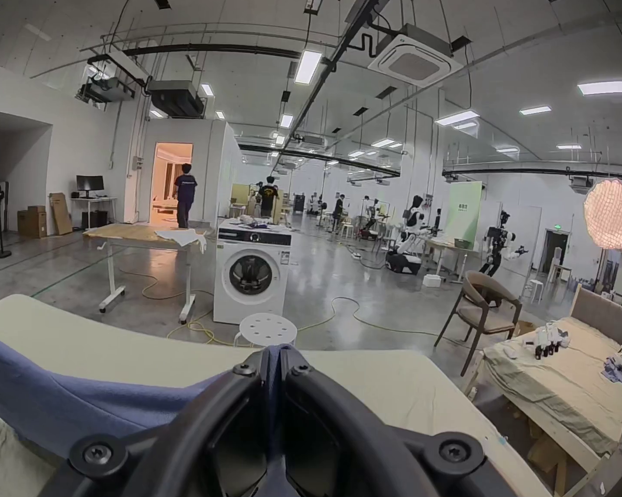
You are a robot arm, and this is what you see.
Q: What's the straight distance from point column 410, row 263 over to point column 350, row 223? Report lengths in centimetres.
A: Approximately 361.4 cm
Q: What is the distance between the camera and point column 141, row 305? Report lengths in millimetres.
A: Approximately 1880 mm
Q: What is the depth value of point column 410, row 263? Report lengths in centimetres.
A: Approximately 462.0 cm
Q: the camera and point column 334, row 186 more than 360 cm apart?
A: Yep
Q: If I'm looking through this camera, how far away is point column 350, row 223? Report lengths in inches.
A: Approximately 314.8 in
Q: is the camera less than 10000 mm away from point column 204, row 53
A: Yep
